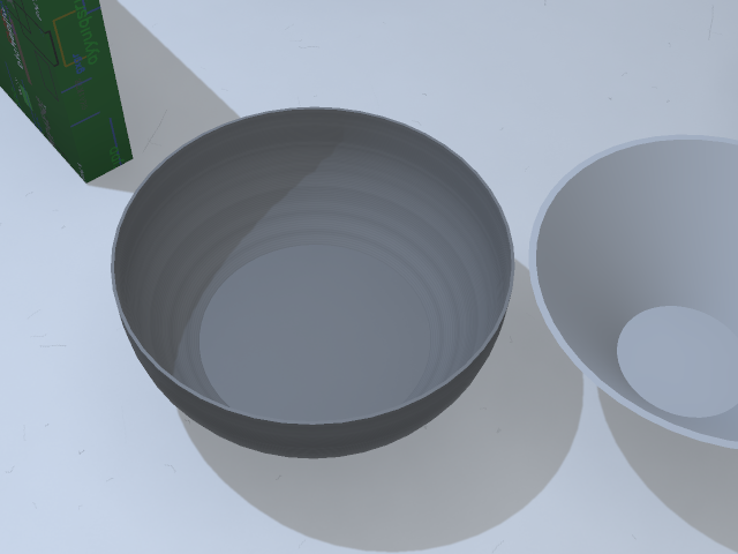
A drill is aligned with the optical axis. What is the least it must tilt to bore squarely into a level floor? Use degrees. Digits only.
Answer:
37
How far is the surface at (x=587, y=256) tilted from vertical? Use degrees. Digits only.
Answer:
37
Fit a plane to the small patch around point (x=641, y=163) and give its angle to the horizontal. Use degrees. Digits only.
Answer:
55
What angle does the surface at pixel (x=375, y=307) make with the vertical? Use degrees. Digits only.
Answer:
90
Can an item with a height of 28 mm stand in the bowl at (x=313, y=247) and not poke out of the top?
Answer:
yes
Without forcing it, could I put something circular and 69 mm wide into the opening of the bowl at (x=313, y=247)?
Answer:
yes
